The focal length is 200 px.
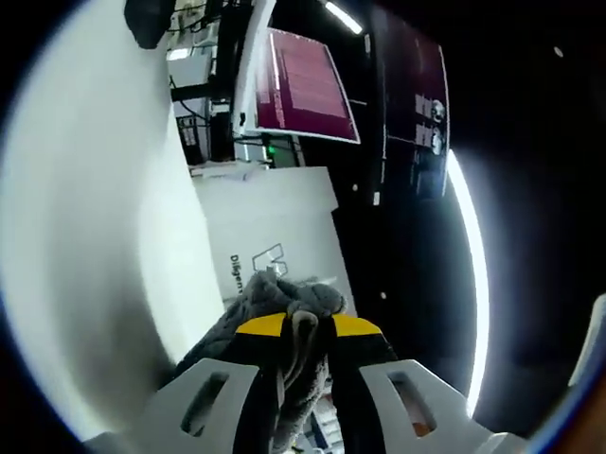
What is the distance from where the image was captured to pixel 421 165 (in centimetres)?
48.5

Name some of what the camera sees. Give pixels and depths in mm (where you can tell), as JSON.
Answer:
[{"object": "desk", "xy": [85, 218]}, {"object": "towel", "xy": [284, 298]}, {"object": "purple monitor", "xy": [303, 85], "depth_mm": 326}]

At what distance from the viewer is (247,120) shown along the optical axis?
0.26m

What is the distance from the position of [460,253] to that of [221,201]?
2.94 m

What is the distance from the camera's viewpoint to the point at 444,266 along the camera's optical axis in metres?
1.85

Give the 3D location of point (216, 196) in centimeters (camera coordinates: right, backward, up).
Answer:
(-118.4, -242.1, 39.4)

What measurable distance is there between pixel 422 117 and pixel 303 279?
8.968 feet

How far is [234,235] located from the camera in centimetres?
265.7

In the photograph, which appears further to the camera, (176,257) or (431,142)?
(431,142)

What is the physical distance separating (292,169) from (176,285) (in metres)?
2.83

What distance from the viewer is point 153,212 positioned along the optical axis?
198 millimetres

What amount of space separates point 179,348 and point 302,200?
277.3cm

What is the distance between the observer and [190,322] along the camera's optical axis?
253mm

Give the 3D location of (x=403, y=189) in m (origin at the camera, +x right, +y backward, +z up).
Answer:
(0.258, -0.484, 0.098)

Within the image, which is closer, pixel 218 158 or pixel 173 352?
pixel 173 352

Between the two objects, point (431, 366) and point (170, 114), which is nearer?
point (170, 114)

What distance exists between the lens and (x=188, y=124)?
1622mm

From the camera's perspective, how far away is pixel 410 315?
89.79 inches
